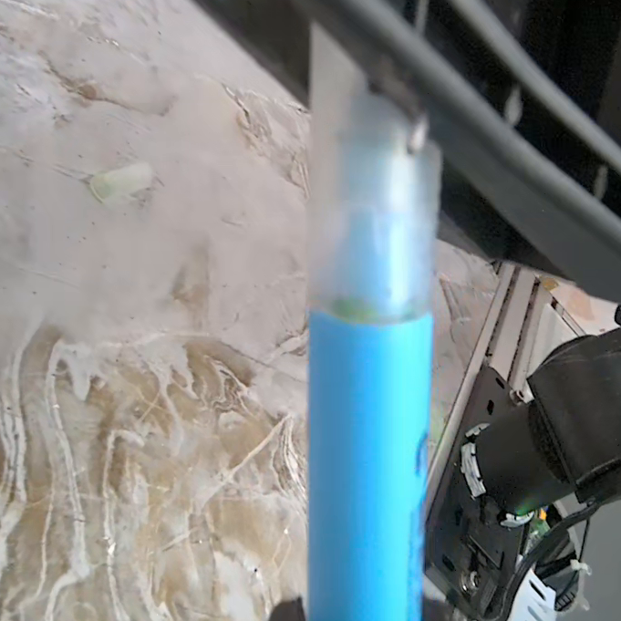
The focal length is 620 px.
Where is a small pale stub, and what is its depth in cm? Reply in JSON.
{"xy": [120, 183], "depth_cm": 37.7}
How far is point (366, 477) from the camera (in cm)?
6.5
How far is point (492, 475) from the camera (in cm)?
41.8
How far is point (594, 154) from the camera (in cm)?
7.2
